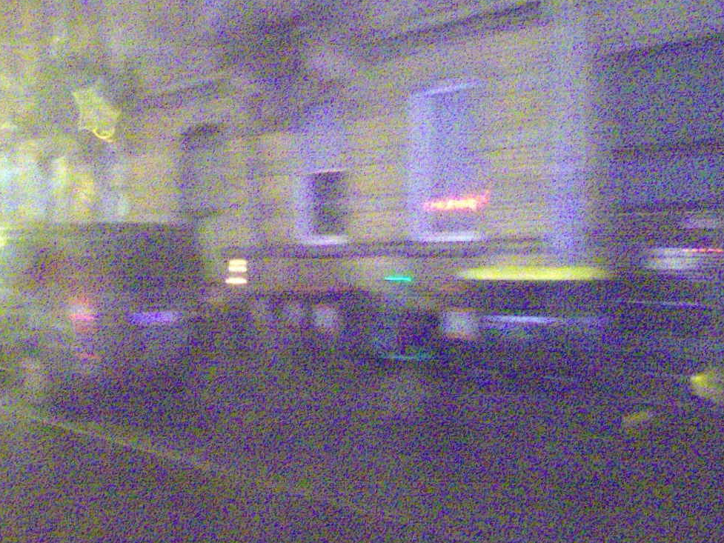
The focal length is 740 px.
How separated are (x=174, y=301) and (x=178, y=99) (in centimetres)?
655

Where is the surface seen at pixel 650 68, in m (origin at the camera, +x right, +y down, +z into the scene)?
(3.24, -2.24, 8.53)

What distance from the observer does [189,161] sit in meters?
13.6

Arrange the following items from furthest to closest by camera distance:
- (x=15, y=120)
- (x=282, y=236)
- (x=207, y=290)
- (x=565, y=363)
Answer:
(x=15, y=120) > (x=282, y=236) > (x=207, y=290) > (x=565, y=363)

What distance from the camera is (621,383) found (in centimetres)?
842

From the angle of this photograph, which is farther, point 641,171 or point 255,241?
point 255,241

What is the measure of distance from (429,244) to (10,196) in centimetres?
1190

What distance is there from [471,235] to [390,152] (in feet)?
5.44

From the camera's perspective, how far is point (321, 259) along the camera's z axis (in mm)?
11243

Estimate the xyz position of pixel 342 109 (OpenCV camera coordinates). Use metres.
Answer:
(-0.30, -2.41, 11.23)

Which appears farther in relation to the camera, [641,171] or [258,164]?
[258,164]

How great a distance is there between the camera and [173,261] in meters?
7.77

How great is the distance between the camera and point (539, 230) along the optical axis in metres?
9.18

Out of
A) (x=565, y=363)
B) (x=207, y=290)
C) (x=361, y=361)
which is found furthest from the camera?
(x=361, y=361)

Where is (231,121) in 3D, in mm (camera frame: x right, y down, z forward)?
(-2242, -2501, 12463)

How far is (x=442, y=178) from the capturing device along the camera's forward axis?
10337 mm

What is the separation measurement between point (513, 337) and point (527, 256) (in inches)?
68.8

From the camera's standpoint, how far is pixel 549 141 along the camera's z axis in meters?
9.07

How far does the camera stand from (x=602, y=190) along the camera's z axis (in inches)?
344

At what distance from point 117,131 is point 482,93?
763 cm

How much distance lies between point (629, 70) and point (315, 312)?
500 cm

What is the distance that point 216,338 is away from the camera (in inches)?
322
